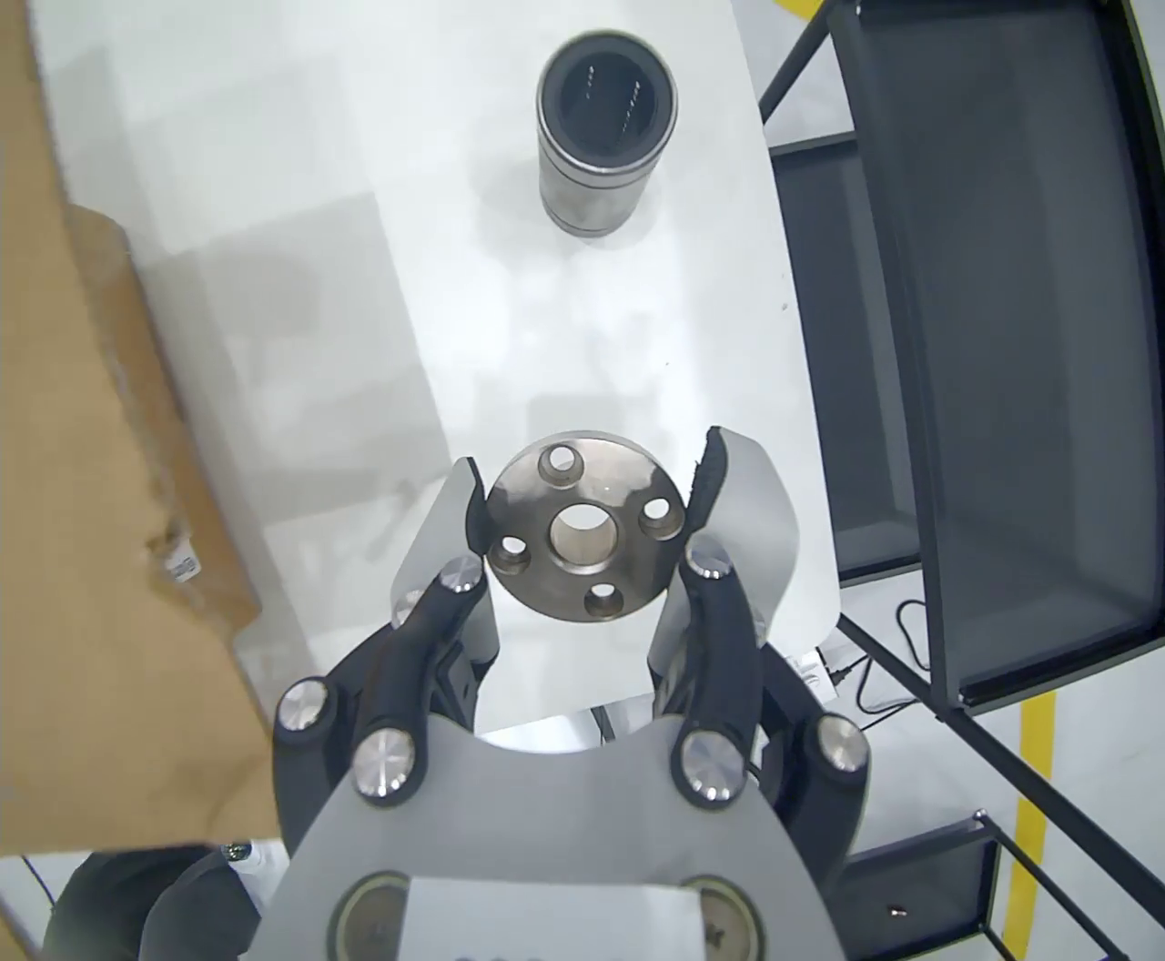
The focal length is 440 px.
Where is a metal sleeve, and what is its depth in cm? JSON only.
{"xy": [595, 175], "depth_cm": 15.7}
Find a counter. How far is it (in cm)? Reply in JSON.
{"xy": [547, 347], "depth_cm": 23.4}
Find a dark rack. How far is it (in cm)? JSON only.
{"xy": [984, 320], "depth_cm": 41.8}
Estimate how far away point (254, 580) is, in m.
0.253
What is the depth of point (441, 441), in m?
0.242
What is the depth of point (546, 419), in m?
0.241
